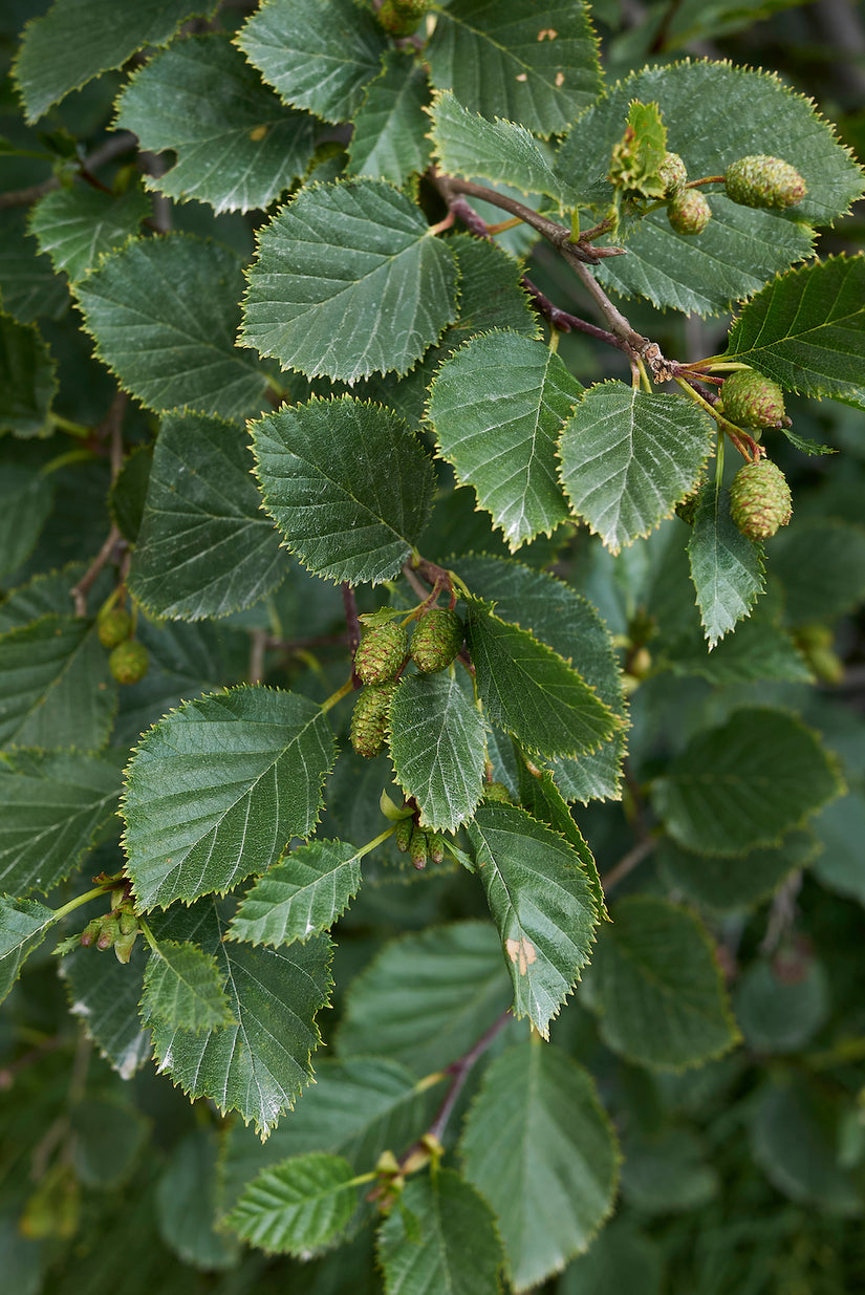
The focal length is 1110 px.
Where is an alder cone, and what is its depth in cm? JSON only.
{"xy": [760, 500], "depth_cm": 20.7}
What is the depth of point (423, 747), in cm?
21.2
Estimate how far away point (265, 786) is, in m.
0.230
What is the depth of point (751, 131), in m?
0.244
